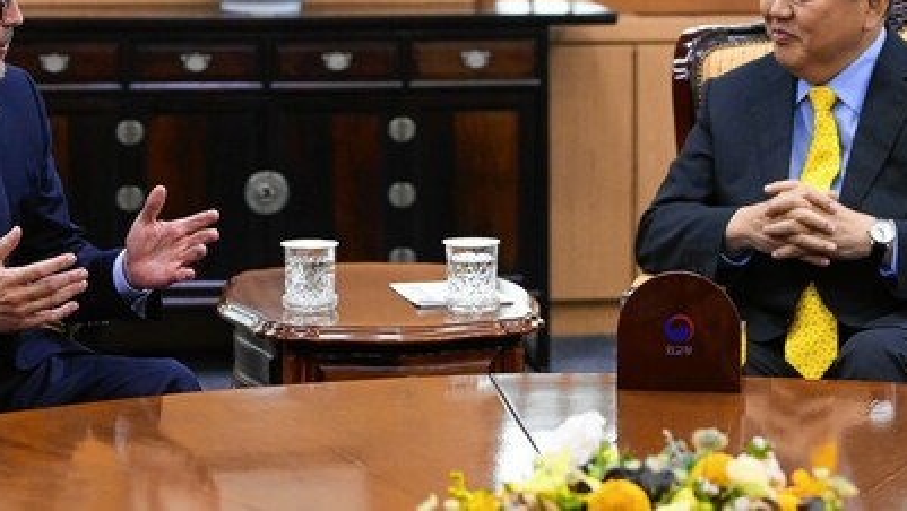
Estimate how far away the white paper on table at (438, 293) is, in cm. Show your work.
Endpoints: (399, 296), (528, 292)
Actual size ≈ 22.8 cm
Size in the image = sqrt((528 - 399)^2 + (296 - 292)^2) = 129 px
Focal length ≈ 2360 px
Depth = focal length * actual size / size in the image = 2360 * 22.8 / 129 = 417.1 cm
